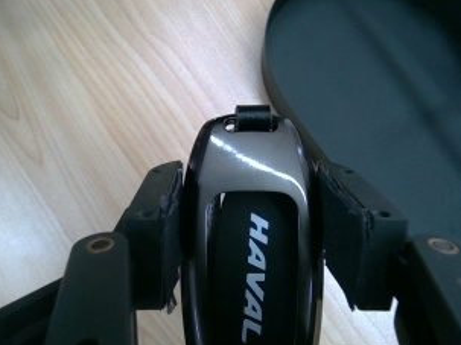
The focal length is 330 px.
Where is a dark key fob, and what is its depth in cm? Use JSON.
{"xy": [251, 266], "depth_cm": 8.0}
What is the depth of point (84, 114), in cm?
24.9
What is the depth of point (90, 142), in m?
0.25
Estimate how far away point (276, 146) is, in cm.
8.8
